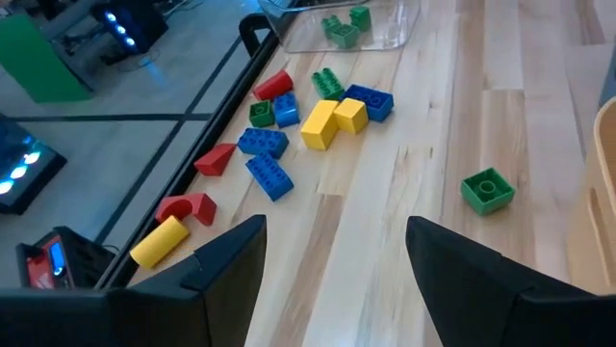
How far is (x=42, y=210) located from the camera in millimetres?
2003

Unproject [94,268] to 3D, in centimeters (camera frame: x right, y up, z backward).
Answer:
(-81.6, -34.8, -116.5)

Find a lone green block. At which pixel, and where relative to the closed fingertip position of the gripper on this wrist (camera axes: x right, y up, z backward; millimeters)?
[487,189], offset (154, 7, -177)

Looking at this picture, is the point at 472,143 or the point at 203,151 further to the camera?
the point at 203,151

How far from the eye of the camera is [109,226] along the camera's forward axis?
1.724 m

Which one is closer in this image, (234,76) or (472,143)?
(472,143)

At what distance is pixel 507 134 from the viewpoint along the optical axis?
1.094 feet

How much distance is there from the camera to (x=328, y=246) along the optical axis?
31.5cm

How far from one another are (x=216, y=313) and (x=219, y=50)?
291.3 centimetres

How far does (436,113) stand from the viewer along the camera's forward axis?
382 mm

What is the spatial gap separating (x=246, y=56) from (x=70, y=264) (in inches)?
74.47

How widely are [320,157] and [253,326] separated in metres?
0.204

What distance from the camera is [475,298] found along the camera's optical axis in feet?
0.226

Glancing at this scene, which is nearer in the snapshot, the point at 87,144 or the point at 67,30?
the point at 87,144

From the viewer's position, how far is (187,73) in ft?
8.461

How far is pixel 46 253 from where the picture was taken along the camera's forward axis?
1.116m

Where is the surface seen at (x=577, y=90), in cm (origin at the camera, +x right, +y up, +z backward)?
(29.5, 9.5, -34.1)

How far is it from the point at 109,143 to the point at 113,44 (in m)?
1.588
